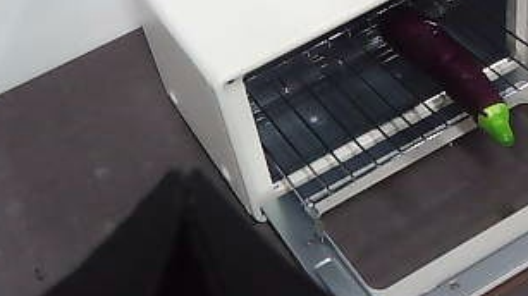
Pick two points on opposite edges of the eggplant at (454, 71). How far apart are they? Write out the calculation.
Real size ~ 3.5 cm
Edges: (442, 86), (471, 54)
Size in the image = sqrt((471 - 442)**2 + (86 - 54)**2) = 43 px
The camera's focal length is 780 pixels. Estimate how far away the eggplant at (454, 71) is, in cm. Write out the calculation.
Depth = focal length * real size / size in the image = 780 * 3.5 / 43 = 63.5 cm
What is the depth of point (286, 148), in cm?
72.3
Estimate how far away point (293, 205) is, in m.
0.680
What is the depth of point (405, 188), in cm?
70.2
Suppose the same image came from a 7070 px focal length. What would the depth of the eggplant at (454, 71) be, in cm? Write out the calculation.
Depth = focal length * real size / size in the image = 7070 * 3.5 / 43 = 575.5 cm
